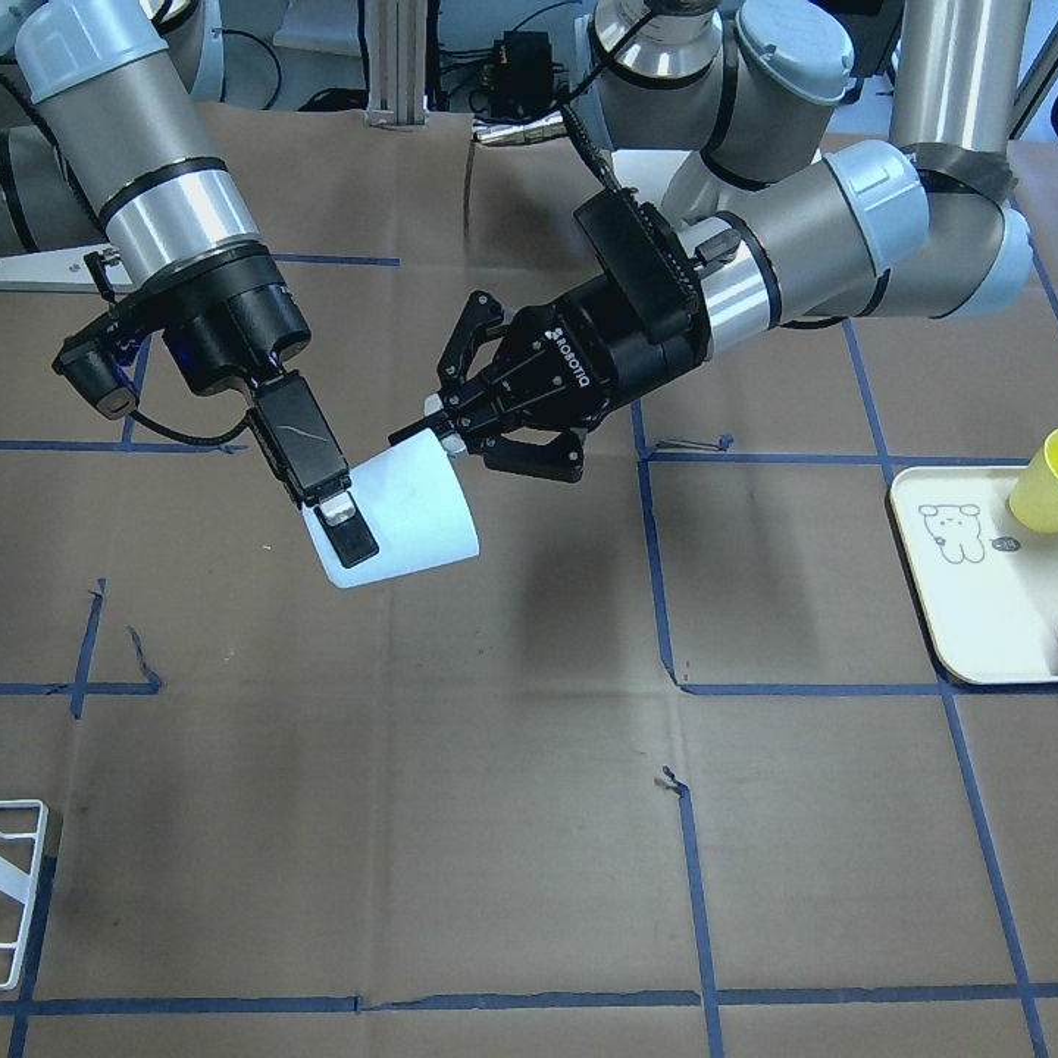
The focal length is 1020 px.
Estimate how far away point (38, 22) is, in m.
0.527
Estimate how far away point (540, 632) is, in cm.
88.7
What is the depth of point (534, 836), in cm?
79.9
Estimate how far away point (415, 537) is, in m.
0.568
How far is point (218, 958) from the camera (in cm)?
74.2
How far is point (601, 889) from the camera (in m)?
0.779
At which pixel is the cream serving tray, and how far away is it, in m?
(999, 594), 0.923 m
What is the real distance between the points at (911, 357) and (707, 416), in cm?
23.8
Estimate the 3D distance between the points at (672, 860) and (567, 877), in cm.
8.4
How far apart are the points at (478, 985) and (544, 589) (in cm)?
32.8
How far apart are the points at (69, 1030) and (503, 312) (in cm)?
57.4
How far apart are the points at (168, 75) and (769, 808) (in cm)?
67.3
